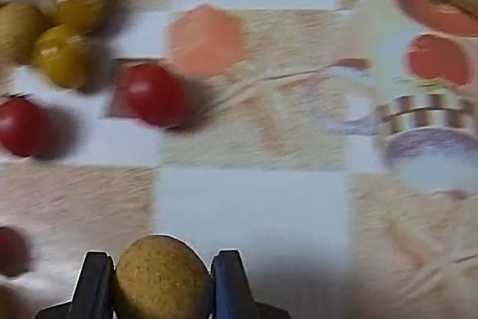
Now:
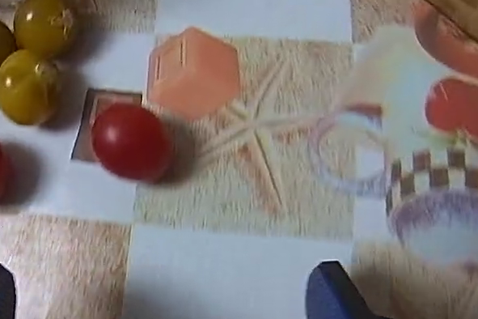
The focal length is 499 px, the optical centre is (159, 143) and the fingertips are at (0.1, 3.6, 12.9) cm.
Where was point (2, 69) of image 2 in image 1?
[42, 42]
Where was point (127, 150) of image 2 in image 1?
[151, 103]
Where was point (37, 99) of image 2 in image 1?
[73, 66]
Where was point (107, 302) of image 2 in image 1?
[136, 236]
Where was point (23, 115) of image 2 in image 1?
[62, 79]
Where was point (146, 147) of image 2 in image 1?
[167, 101]
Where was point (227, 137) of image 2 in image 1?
[236, 91]
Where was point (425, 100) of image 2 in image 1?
[404, 54]
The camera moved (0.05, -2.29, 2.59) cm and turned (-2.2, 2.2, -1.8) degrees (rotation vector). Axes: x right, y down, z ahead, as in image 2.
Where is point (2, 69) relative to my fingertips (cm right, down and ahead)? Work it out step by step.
Same point in image 1: (42, 42)
Lens distortion: small
Without the rotation = (42, 42) rotated by (2.2, -2.2, 1.8) degrees = (24, 17)
Shift in y = 17 − 69 = -52 px
Pixels from centre = 17 − 143 = -126 px
Depth = (focal length × move down − pixels from centre × move ahead) / shift = (499 × (-2.29) − (-126) × 2.59) / (-52) = (-1142.71 − (-326.34)) / (-52) = -816.37 / (-52) = 15.7 cm
Right of the camera ≈ -5.1 cm
Down from the camera ≈ -2.4 cm
From the fingertips = (right, down, depth) − fingertips = (-5.1, -2.4, 15.7) − (0.1, 3.6, 12.9) = (-5.2, -6.0, 2.8) cm
If I closed now, would that point be between the fingertips? no
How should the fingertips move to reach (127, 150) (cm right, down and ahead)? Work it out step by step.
Same point in image 1: (151, 103)
Lens distortion: small
Without the rotation = (151, 103) rotated by (2.2, -2.2, 1.8) degrees = (133, 83)
Shift in y = 83 − 150 = -67 px
Pixels from centre = 83 − 143 = -60 px
Depth = (focal length × move down − pixels from centre × move ahead) / shift = (499 × (-2.29) − (-60) × 2.59) / (-67) = (-1142.71 − (-155.4)) / (-67) = -987.31 / (-67) = 14.7 cm
Right of the camera = (x − centre x) × depth / focal length = (127 − 159) × 14.7 / 499 = -0.9 cm
Down from the camera = (y − centre y) × depth / focal length = (150 − 143) × 14.7 / 499 = 0.2 cm
From the fingertips = (right, down, depth) − fingertips = (-0.9, 0.2, 14.7) − (0.1, 3.6, 12.9) = (-1.0, -3.4, 1.8) cm
If I closed now, would that point be between the fingertips? no
